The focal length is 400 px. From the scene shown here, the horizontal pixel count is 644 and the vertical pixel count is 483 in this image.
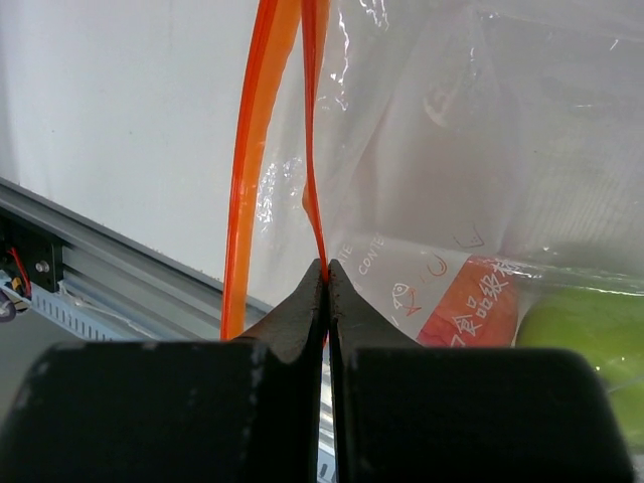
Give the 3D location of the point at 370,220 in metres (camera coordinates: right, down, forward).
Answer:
(0.025, -0.017, 0.284)

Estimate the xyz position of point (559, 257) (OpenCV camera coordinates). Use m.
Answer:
(0.138, 0.008, 0.241)

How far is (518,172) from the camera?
236 mm

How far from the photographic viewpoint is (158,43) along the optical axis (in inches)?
12.57

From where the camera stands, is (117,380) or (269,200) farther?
(269,200)

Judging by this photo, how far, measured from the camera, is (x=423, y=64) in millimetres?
235

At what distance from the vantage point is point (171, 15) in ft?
1.010

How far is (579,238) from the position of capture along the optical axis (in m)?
0.232

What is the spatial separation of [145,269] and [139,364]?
15.54 inches

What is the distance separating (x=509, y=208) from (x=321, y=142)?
0.135 metres

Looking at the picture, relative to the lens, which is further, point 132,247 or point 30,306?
point 30,306

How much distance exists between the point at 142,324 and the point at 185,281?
95 millimetres

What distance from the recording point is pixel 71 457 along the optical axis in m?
0.038

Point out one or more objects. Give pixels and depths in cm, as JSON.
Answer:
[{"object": "orange-red zipper", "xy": [257, 151], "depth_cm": 30.3}]

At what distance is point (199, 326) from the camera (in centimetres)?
38.2

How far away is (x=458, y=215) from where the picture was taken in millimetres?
254

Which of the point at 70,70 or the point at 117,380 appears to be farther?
the point at 70,70
